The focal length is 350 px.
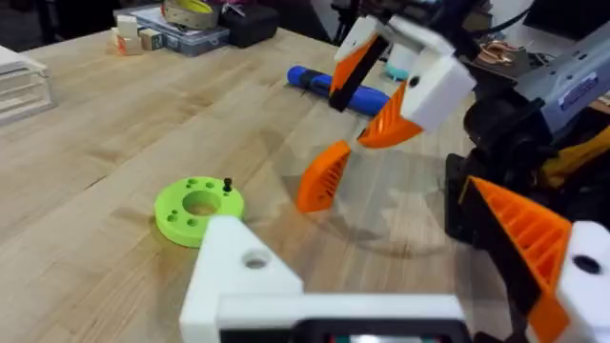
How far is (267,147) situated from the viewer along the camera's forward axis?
49.1cm

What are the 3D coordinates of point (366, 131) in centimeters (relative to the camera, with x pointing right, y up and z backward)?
(5.8, 4.0, -31.5)

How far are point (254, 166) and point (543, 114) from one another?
34.0 cm

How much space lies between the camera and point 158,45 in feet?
2.200

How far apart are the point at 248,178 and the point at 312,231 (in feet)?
0.352

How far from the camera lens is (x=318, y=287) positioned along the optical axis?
1.069ft

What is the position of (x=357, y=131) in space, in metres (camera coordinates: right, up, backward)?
(0.093, 0.072, -0.583)

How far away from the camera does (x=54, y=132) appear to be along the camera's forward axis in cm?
42.0

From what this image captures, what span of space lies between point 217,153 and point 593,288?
41.0 centimetres

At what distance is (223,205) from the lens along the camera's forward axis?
35.7cm

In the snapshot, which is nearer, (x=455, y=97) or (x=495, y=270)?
(x=455, y=97)

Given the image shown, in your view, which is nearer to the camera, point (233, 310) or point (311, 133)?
point (233, 310)

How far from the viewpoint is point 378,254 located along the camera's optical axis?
14.74 inches

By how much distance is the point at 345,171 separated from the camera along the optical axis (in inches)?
19.01

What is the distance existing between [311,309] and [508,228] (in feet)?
0.303

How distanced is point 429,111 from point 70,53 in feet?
1.985

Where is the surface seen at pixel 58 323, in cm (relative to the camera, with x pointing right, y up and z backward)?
(-17.9, -10.9, -25.4)

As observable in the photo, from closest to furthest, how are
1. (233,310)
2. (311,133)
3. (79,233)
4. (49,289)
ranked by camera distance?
(233,310)
(49,289)
(79,233)
(311,133)

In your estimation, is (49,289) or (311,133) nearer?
(49,289)

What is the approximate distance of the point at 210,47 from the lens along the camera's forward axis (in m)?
0.711

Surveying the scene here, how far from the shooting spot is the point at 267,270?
109 millimetres

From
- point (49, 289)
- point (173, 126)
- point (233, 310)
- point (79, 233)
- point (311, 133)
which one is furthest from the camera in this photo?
point (311, 133)

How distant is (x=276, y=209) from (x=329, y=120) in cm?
24.9
